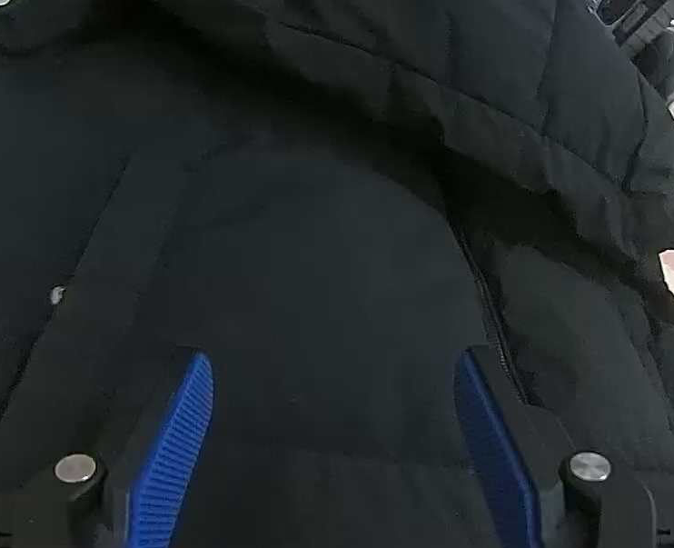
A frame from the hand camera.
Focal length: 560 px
What's farther from the viewpoint: the point at [467, 140] or the point at [47, 184]?
The point at [467, 140]
distance camera the point at [41, 1]
8.2 inches
How far off is the point at [107, 334] from whoever took this picture?
6.6 inches
What's the depth to the point at [506, 171]?
12.0 inches
Need depth of the point at [520, 74] from the camera.
11.1 inches
I want to know how far the point at [467, 140] is from the point at [506, 171].
1.3 inches
What is the distance between the camera and the point at [168, 59]?
10.0 inches
Please compute the straight-line distance between the point at [41, 1] and the point at [168, 59].
2.8 inches
